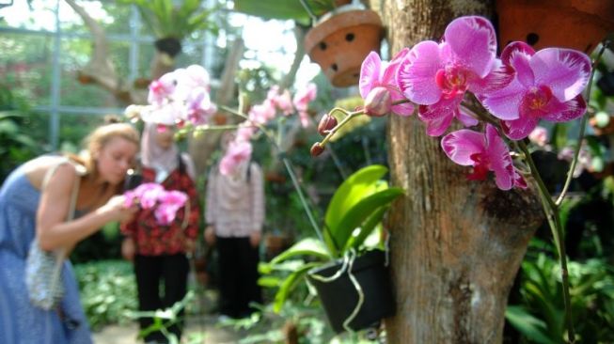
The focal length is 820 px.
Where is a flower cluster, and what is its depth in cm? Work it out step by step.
Location: (478, 93)
Endpoints: (359, 86), (583, 99)
Size in the image = √((583 - 359)² + (99 - 86)²) = 224 px
Actual size ≈ 26.2 cm
Distance from the camera = focal length × actual size / size in the image = 820 × 26.2 / 224 = 95.9 cm
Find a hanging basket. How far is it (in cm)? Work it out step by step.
Location: (349, 294)
Endpoints: (320, 299), (390, 286)
Size in the image = √((390 - 320)² + (299 - 286)²) = 71 px
Actual size ≈ 12.8 cm
Distance from the camera = focal length × actual size / size in the image = 820 × 12.8 / 71 = 147.8 cm
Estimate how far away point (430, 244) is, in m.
1.381
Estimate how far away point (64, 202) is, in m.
1.795
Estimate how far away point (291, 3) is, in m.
1.577
